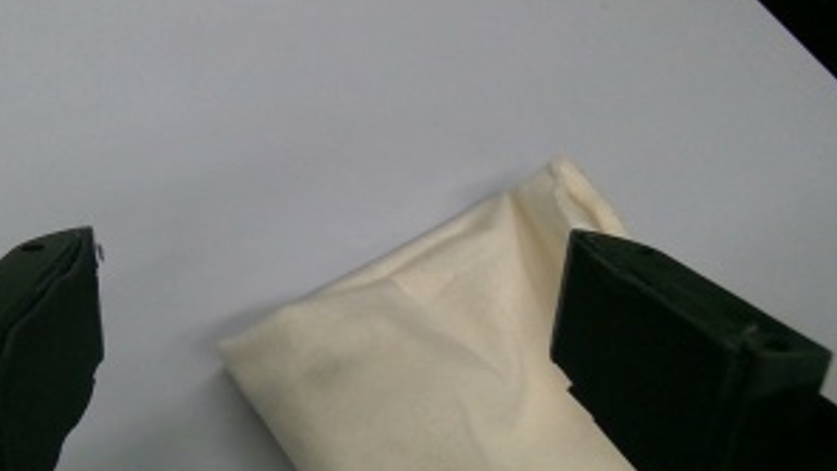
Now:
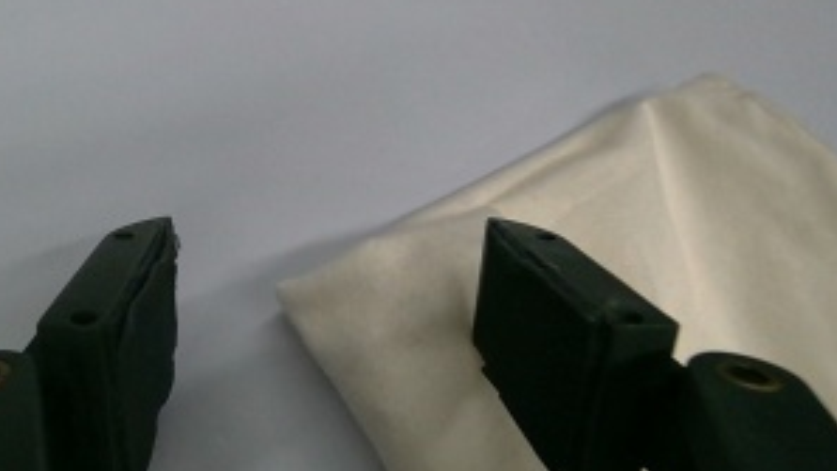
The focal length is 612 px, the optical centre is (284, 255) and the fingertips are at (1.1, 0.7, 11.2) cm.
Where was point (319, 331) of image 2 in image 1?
[251, 379]
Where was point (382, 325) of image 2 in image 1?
[298, 371]
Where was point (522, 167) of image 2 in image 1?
[417, 245]
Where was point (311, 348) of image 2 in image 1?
[245, 393]
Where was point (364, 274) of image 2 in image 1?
[285, 333]
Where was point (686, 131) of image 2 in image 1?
[534, 217]
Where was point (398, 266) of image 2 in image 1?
[314, 326]
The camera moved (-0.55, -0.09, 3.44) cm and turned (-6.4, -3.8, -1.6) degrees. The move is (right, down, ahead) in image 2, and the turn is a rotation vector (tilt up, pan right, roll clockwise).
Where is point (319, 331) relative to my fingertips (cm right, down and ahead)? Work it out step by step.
In image 1: (251, 379)
Lens distortion: small
With the camera's turn undone = (251, 379) rotated by (6.4, 3.8, 1.6) degrees = (289, 309)
Parallax in x = 289 - 319 = -30 px
Pixels from centre = 289 - 284 = 5 px
Depth = (focal length × move right - pixels from centre × move ahead) / parallax = (612 × (-0.55) - 5 × 3.44) / (-30) = (-336.6 - 17.2) / (-30) = -353.8 / (-30) = 11.8 cm
Right of the camera = (x - centre x) × depth / focal length = (319 - 284) × 11.8 / 612 = 0.7 cm
Down from the camera = (y - centre y) × depth / focal length = (331 - 255) × 11.8 / 612 = 1.5 cm
From the fingertips = (right, down, depth) - fingertips = (0.7, 1.5, 11.8) - (1.1, 0.7, 11.2) = (-0.4, 0.8, 0.6) cm
Between the fingers? yes
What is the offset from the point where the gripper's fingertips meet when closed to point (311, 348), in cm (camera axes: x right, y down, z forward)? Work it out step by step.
In image 1: (245, 393)
Lens distortion: small
With the camera's turn undone = (245, 393) rotated by (6.4, 3.8, 1.6) degrees = (283, 322)
Parallax in x = 283 - 311 = -28 px
Pixels from centre = 283 - 284 = -1 px
Depth = (focal length × move right - pixels from centre × move ahead) / parallax = (612 × (-0.55) - (-1) × 3.44) / (-28) = (-336.6 - (-3.44)) / (-28) = -333.16 / (-28) = 11.9 cm
Right of the camera = (x - centre x) × depth / focal length = (311 - 284) × 11.9 / 612 = 0.5 cm
Down from the camera = (y - centre y) × depth / focal length = (348 - 255) × 11.9 / 612 = 1.8 cm
From the fingertips = (right, down, depth) - fingertips = (0.5, 1.8, 11.9) - (1.1, 0.7, 11.2) = (-0.6, 1.1, 0.7) cm
Between the fingers? maybe
